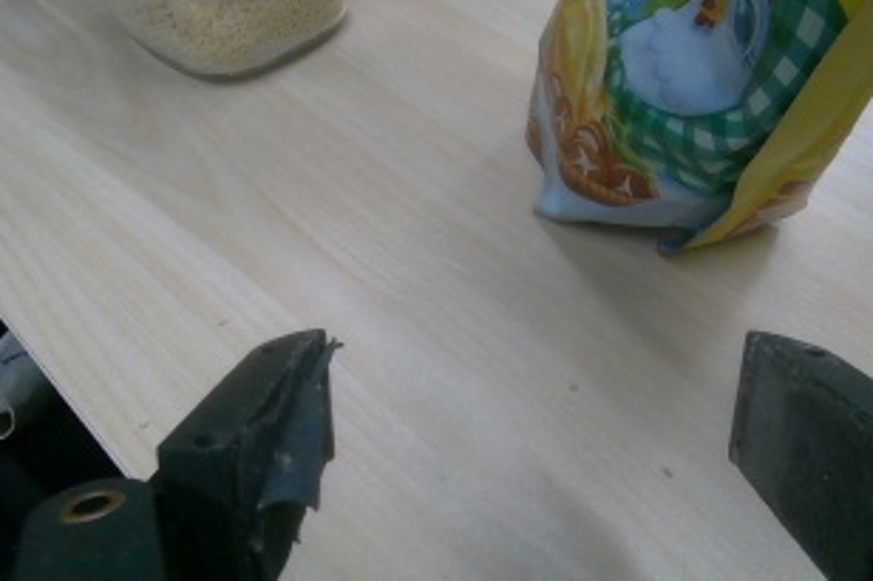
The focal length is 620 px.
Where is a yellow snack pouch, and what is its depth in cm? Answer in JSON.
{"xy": [707, 83], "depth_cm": 12.5}
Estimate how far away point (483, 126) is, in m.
0.207
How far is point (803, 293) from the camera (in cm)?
17.4
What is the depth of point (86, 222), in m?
0.177
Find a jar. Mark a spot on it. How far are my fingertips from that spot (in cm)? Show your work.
Where the fingertips would meet: at (523, 361), depth ~ 11.2 cm
Jar: at (219, 29), depth ~ 20.3 cm
Ahead = object depth - fingertip depth = 20.3 - 11.2 = 9.1 cm
Right of the fingertips ~ -9.4 cm
Down from the fingertips ~ -10.5 cm
Total distance = sqrt(ahead**2 + right**2 + down**2) = sqrt(9.1**2 + (-9.4)**2 + (-10.5)**2) = 16.8 cm
